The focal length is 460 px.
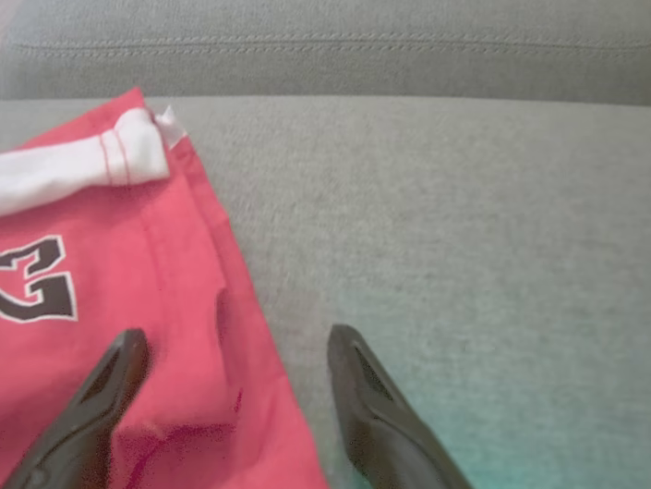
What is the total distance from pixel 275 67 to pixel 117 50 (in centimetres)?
12.1

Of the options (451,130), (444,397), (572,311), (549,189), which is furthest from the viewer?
(451,130)

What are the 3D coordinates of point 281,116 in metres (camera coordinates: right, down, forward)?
(-0.018, -0.050, 0.187)

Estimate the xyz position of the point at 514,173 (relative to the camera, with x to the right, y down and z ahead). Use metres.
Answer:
(0.058, -0.022, 0.162)

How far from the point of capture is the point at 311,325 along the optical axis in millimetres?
109

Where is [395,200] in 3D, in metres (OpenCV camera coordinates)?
(0.020, -0.013, 0.148)

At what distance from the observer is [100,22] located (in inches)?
13.66

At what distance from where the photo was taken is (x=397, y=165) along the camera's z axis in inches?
6.40

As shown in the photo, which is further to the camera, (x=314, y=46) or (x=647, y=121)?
(x=314, y=46)

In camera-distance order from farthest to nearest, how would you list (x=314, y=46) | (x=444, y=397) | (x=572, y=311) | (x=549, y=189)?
(x=314, y=46) → (x=549, y=189) → (x=572, y=311) → (x=444, y=397)

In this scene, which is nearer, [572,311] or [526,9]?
[572,311]

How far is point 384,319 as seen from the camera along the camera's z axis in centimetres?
11.2

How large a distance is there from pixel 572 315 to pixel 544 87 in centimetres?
27.1

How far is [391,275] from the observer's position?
0.405ft

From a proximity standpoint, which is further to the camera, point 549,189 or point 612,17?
point 612,17

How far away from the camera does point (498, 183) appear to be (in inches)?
6.20

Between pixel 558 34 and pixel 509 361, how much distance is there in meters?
0.305

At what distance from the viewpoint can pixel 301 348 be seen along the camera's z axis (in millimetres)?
103

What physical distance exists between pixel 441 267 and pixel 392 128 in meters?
0.073

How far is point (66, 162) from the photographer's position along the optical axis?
5.32 inches

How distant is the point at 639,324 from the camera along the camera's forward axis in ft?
0.389

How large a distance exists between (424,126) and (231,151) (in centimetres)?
7.2

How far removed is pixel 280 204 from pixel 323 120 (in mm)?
56
